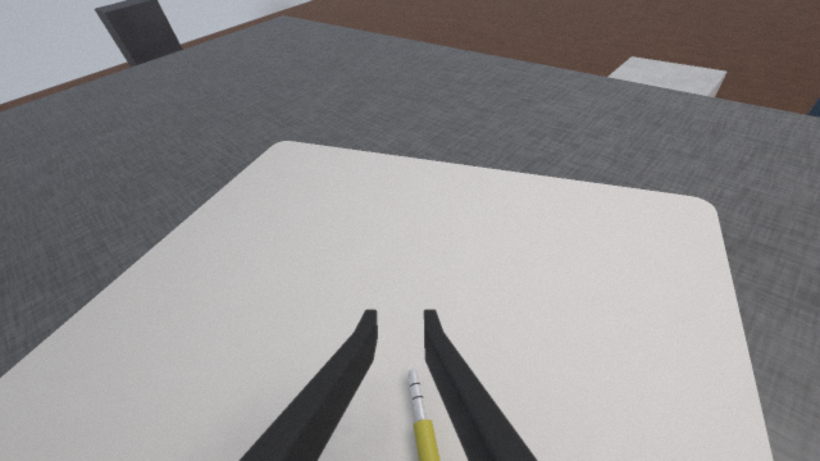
Input: What's the image-vertical offset of the plug from the gripper's line in the wrist camera?
Output: 6.7 centimeters down
Input: does the tool need to go right to center on the surface at (87, 319)
Write 1 for yes and 0 for no.
Output: 0
Input: Teleop check — nudging the hand 4 centimeters forward, would it still be short of the plug? Write 1 for yes and 0 for no.
Output: 0
Input: Along the viewing direction, how far away is the surface at (87, 319)?
Output: 28.0 centimeters
Input: Does reaching the plug mean moving the hand left or right?
Output: right
Input: fingers to the surface at (310, 206) how far
Output: 22.1 centimeters
Input: Are my finger tips less than 20 centimeters off from the surface at (440, 423)? Write 1 for yes and 0 for no.
Output: 1
